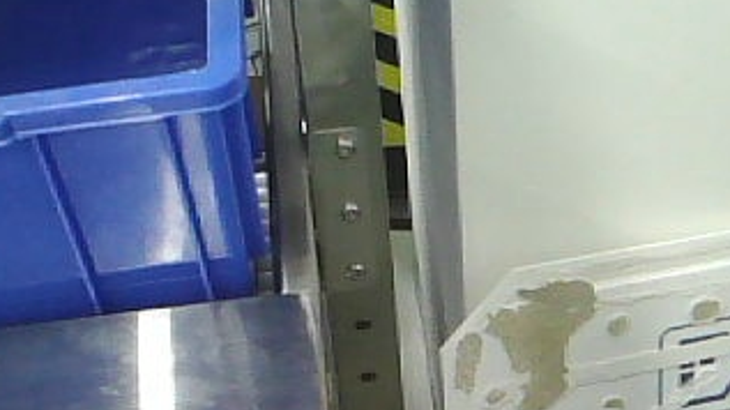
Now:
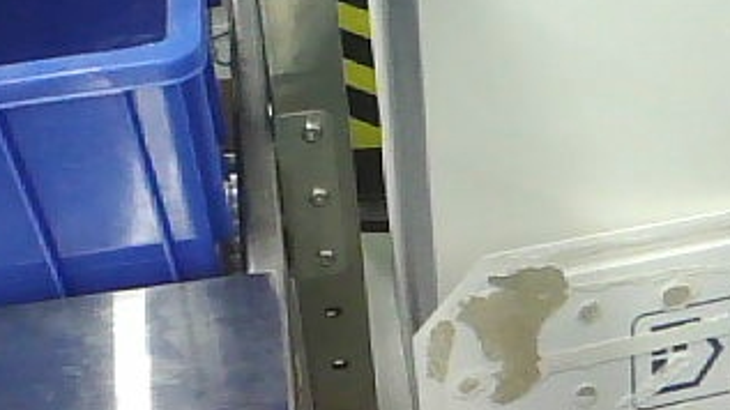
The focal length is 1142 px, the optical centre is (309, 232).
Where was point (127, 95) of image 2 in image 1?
[167, 121]
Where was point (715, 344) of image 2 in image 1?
out of view
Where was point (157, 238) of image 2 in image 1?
[193, 256]
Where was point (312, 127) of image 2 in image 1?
[345, 144]
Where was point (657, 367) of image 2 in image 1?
[684, 380]
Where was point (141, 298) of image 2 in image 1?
[177, 317]
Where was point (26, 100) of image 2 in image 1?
[68, 125]
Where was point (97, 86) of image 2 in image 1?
[138, 112]
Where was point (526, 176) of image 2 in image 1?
[556, 190]
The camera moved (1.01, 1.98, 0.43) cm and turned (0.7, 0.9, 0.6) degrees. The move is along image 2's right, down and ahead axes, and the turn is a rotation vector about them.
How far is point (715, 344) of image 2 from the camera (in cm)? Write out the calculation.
Same point in image 1: out of view, so can't triangulate
Depth by eye ~ 97.1 cm
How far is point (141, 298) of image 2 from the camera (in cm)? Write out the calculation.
Same point in image 1: (177, 317)
Lens distortion: small
Corrected for the turn = (177, 317) rotated by (-0.7, -0.9, -0.6) degrees = (160, 333)
Parallax in y = 333 - 298 = 35 px
Pixels from centre = 333 - 232 = 101 px
Depth = (focal length * move down - pixels from centre * move ahead) / parallax = (1142 * 1.98 - 101 * 0.43) / 35 = (2261.16 - 43.43) / 35 = 2217.73 / 35 = 63.4 cm
